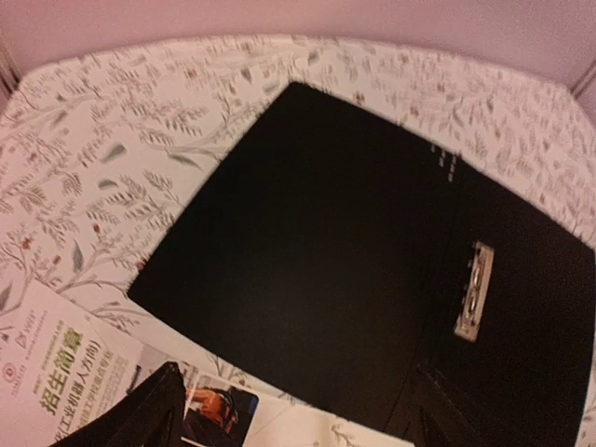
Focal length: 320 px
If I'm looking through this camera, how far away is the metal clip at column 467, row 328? 25.0 cm.
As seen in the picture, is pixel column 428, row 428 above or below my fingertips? Below.
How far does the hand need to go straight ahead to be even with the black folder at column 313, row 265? 16.0 cm.
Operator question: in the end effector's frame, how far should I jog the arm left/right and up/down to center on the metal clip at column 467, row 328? Right by 15.6 cm; down by 10.9 cm.
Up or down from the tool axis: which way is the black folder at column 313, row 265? Down.
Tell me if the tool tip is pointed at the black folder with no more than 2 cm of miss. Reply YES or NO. NO.
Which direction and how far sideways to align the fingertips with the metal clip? Right by 15.6 cm.
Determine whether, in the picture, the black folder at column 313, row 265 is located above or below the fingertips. Above.
